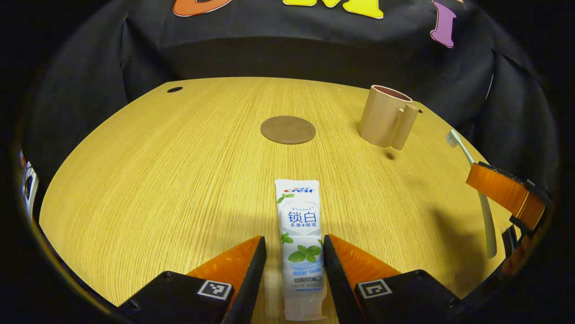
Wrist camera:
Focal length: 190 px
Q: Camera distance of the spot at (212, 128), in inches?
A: 11.7 inches
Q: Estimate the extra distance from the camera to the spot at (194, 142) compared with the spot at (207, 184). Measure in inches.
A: 2.4 inches
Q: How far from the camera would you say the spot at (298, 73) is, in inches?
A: 22.6 inches
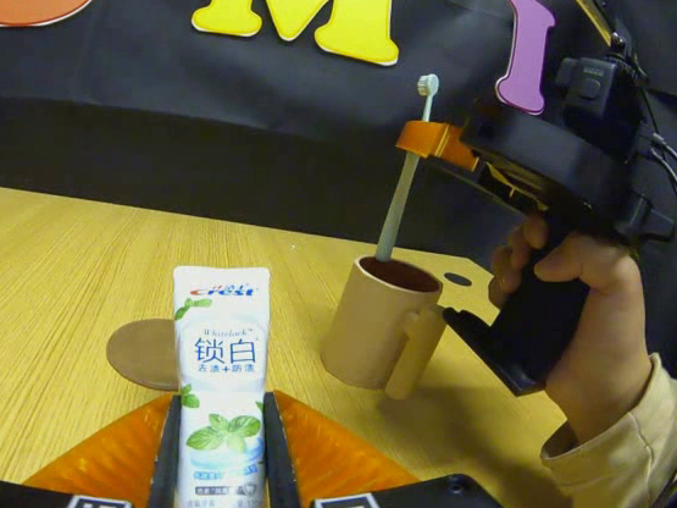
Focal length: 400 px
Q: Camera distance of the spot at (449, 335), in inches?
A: 17.8 inches
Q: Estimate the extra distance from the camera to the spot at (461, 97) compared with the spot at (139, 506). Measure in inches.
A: 23.7 inches
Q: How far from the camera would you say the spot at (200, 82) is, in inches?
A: 20.7 inches
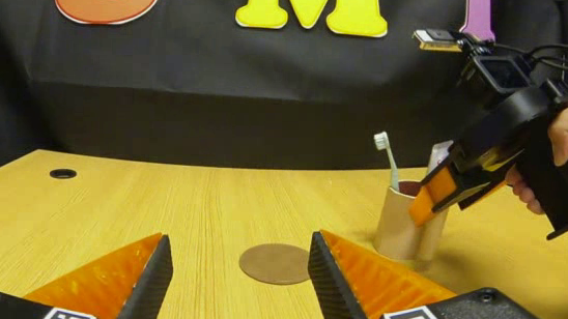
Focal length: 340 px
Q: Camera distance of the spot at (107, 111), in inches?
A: 24.2 inches
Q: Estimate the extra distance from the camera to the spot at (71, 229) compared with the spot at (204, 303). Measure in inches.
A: 2.6 inches
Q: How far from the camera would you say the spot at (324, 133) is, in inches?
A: 29.6 inches
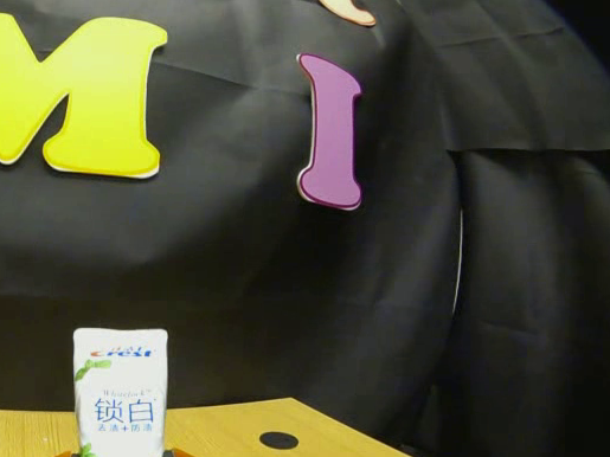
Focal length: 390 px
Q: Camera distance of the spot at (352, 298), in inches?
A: 26.0 inches
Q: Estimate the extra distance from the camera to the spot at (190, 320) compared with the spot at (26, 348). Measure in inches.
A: 6.1 inches
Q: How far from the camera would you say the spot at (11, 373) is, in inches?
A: 12.2 inches
